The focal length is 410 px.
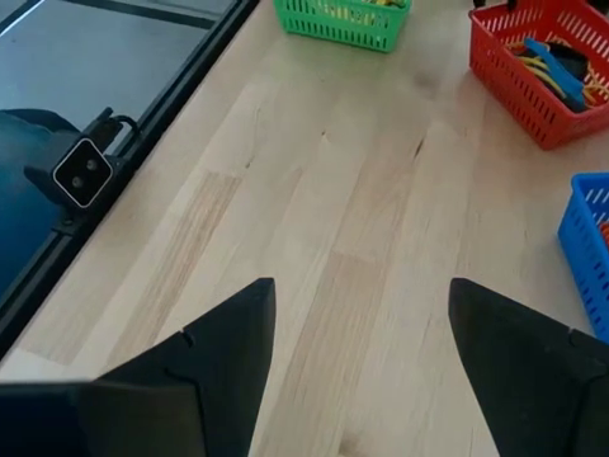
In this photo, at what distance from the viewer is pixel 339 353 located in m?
0.28

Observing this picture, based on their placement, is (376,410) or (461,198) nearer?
(376,410)

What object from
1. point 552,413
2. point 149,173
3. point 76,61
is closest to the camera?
point 552,413

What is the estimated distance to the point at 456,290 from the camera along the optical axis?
10.2 cm

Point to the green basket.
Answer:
(344, 19)

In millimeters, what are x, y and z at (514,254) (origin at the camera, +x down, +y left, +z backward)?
(20, -162, -307)

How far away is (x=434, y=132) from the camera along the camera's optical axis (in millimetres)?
374

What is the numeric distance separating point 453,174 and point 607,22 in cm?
20.6

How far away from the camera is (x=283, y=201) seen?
1.130ft

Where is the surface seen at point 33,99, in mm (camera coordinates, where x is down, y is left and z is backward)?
(-513, 1075, -1691)

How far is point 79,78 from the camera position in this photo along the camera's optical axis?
1.75m

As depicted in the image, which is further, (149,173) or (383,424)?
(149,173)

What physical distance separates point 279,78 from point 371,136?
4.76 inches

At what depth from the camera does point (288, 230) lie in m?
0.33

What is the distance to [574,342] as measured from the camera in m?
0.07

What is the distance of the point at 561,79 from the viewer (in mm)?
341

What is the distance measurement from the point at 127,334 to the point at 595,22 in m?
0.48

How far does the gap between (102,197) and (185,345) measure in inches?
12.41
